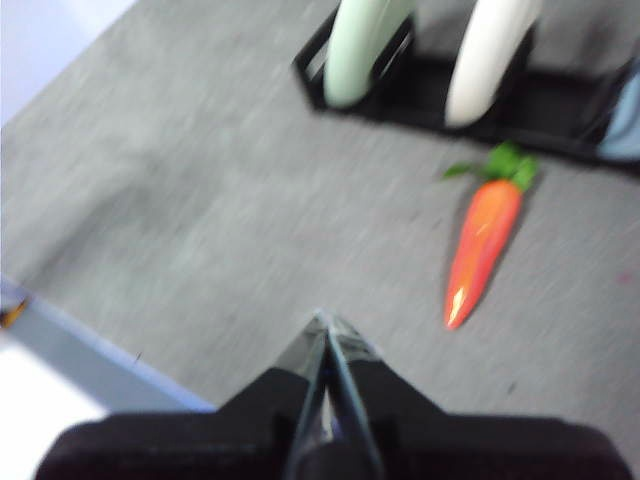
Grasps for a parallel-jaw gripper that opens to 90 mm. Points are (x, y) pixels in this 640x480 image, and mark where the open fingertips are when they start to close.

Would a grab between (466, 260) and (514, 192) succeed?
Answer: No

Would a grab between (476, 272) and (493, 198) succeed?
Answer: No

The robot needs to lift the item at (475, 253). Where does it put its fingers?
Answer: [[452, 229], [516, 249]]

